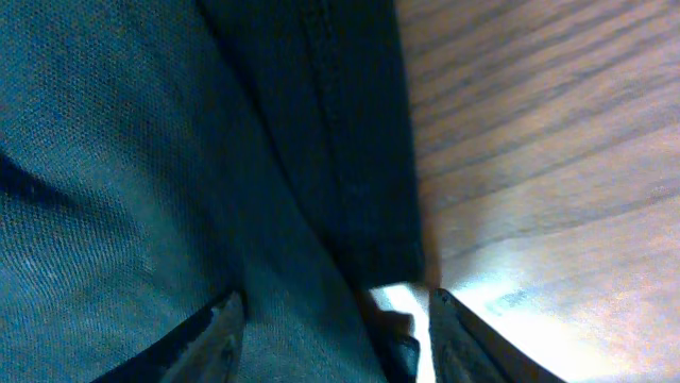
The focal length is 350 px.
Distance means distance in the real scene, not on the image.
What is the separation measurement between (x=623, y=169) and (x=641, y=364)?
6.2 centimetres

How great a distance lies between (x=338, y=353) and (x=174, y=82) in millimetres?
86

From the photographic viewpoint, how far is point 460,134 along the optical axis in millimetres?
82

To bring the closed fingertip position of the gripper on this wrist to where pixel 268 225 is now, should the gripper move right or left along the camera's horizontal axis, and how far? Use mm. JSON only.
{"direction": "left", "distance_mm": 18}

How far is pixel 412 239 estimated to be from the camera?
91 millimetres

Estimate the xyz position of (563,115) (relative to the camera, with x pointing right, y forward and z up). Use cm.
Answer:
(5.2, 7.8, 1.7)

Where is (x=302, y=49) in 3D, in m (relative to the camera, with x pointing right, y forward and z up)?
(-0.008, 0.078, 0.032)

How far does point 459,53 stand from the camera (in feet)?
0.249

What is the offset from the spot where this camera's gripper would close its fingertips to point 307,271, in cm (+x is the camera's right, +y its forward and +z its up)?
(-0.8, 0.0, 1.2)

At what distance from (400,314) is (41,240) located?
10.0 centimetres

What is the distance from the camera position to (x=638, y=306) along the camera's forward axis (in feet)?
0.306

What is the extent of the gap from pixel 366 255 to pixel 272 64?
5.4 cm

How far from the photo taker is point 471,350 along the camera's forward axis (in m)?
0.067

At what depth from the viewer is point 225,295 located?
3.43 inches

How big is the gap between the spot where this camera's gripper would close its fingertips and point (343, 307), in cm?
0.4

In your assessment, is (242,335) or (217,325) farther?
(242,335)

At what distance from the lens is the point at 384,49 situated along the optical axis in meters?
0.076

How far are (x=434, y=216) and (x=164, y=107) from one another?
72 mm

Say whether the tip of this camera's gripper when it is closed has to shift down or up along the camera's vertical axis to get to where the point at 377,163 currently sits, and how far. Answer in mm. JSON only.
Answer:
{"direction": "up", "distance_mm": 41}

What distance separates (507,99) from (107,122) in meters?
0.094

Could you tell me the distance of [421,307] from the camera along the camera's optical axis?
99 millimetres

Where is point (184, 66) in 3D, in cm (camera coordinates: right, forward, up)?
(-3.5, 7.9, 2.8)

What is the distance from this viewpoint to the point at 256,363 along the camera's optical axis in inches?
4.18
